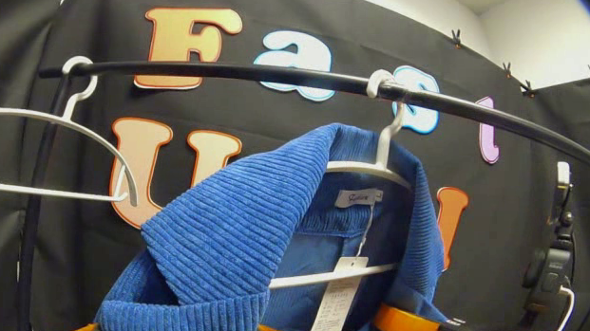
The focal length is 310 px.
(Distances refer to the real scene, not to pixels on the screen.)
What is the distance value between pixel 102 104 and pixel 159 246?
27.71 inches

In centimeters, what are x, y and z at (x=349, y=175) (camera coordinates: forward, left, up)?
(23.3, -4.2, -0.8)

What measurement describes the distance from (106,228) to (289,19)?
34.20 inches

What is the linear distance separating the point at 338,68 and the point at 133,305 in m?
0.88

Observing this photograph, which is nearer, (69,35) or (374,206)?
(374,206)

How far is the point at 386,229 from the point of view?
0.27 m

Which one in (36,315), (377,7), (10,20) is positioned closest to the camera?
(10,20)

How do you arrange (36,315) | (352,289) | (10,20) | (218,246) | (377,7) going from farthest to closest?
1. (377,7)
2. (36,315)
3. (10,20)
4. (352,289)
5. (218,246)

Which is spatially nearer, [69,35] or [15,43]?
[15,43]

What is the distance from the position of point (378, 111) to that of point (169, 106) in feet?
1.95

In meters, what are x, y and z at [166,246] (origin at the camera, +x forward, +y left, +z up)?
(0.119, 0.054, -0.040)

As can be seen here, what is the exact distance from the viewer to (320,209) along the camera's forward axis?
22.6 centimetres

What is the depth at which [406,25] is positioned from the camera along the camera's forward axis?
39.92 inches

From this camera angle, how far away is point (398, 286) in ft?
0.78

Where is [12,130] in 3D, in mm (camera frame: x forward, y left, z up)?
(528, 708, 124)

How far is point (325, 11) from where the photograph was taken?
2.930 feet

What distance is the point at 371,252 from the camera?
10.21 inches

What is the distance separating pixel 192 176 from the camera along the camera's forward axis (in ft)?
2.30

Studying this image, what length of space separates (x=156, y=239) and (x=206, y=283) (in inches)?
1.27

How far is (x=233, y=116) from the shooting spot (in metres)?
0.73

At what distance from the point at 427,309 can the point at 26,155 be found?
90.2 centimetres

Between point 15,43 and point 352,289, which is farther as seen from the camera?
point 15,43

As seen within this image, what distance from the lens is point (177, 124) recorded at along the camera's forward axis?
687 mm
